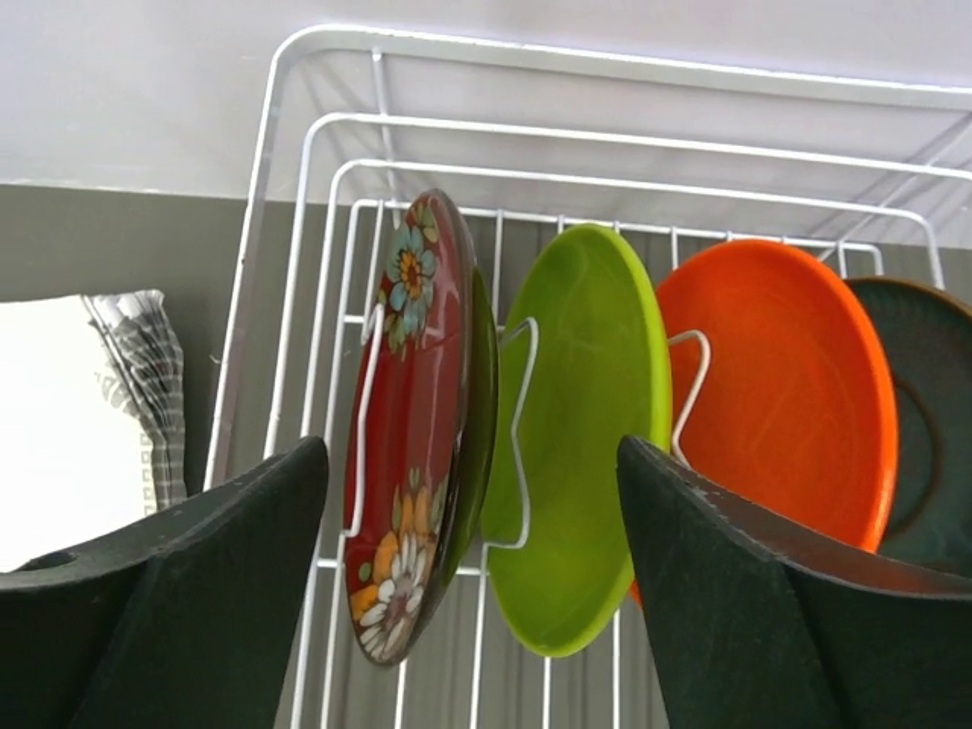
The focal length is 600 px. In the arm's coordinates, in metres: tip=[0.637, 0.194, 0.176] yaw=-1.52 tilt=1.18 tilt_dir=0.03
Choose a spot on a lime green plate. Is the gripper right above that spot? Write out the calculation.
Lime green plate: at (602, 375)
Spot straight below the gripper: (470, 450)
Gap right in the picture ≈ 0.039 m
Gap up in the picture ≈ 0.026 m
Picture right, in the arm's axes = (cos(yaw), sin(yaw)) = (cos(-1.52), sin(-1.52)) = (0.051, -0.999)
Picture up, in the arm's axes = (-sin(yaw), cos(yaw)) = (0.999, 0.051)
Move = gap right × picture right + gap up × picture up = 0.039 × (0.051, -0.999) + 0.026 × (0.999, 0.051) = (0.028, -0.038) m
New position = tip + move = (0.637, 0.194) + (0.028, -0.038) = (0.665, 0.156) m
Length of the move = √(0.028² + (-0.038)²) = 0.047 m
Lined up (within 0.02 m)? 0.047 ≥ 0.02, so no
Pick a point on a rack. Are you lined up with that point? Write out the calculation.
Rack: at (892, 201)
Spot straight below the gripper: (470, 450)
Gap right in the picture ≈ 0.207 m
Gap up in the picture ≈ 0.140 m
Picture right, in the arm's axes = (cos(yaw), sin(yaw)) = (cos(-1.52), sin(-1.52)) = (0.051, -0.999)
Picture up, in the arm's axes = (-sin(yaw), cos(yaw)) = (0.999, 0.051)
Move = gap right × picture right + gap up × picture up = 0.207 × (0.051, -0.999) + 0.140 × (0.999, 0.051) = (0.150, -0.200) m
New position = tip + move = (0.637, 0.194) + (0.150, -0.200) = (0.787, -0.006) m
Length of the move = √(0.150² + (-0.200)²) = 0.250 m
Lined up (within 0.02 m)? 0.250 ≥ 0.02, so no
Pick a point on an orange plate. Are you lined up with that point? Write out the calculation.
Orange plate: at (792, 426)
Spot straight below the gripper: (470, 450)
Gap right in the picture ≈ 0.103 m
Gap up in the picture ≈ 0.015 m
Picture right, in the arm's axes = (cos(yaw), sin(yaw)) = (cos(-1.52), sin(-1.52)) = (0.051, -0.999)
Picture up, in the arm's axes = (-sin(yaw), cos(yaw)) = (0.999, 0.051)
Move = gap right × picture right + gap up × picture up = 0.103 × (0.051, -0.999) + 0.015 × (0.999, 0.051) = (0.020, -0.102) m
New position = tip + move = (0.637, 0.194) + (0.020, -0.102) = (0.657, 0.092) m
Length of the move = √(0.020² + (-0.102)²) = 0.104 m
Lined up (within 0.02 m)? 0.104 ≥ 0.02, so no
